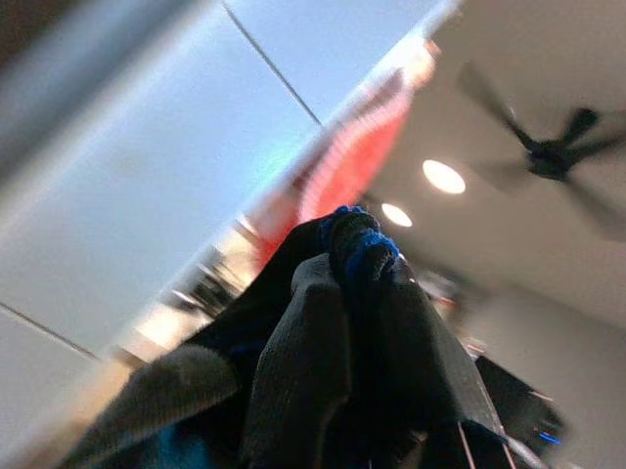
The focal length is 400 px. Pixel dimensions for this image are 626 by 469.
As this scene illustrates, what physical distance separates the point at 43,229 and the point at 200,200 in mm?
109

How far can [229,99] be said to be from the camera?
0.313m

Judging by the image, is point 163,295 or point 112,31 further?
point 163,295

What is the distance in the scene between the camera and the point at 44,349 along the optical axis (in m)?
0.300

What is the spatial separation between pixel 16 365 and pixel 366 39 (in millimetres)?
403

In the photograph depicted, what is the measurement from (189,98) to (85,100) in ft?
0.227

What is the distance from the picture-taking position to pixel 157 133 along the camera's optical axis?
291 millimetres

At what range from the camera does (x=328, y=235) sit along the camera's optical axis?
100 mm

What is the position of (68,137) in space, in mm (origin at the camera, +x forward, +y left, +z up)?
(259, 162, 63)

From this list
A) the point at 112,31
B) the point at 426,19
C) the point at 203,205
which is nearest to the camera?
the point at 112,31

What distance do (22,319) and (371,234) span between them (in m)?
0.306

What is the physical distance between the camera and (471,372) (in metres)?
0.062

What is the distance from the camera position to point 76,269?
0.293 metres

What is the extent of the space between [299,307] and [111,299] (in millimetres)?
296

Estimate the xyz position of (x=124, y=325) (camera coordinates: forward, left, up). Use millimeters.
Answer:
(325, 157, -76)

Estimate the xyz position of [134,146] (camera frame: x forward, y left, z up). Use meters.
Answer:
(0.285, 0.131, 0.063)

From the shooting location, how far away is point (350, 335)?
2.56 inches

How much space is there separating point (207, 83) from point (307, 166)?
16.0 centimetres

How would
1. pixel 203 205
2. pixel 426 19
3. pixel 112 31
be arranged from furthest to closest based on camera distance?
pixel 426 19
pixel 203 205
pixel 112 31

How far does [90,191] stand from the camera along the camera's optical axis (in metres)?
0.281

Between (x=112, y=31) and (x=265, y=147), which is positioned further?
(x=265, y=147)

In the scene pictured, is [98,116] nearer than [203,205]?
Yes

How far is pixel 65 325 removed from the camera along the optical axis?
0.303m
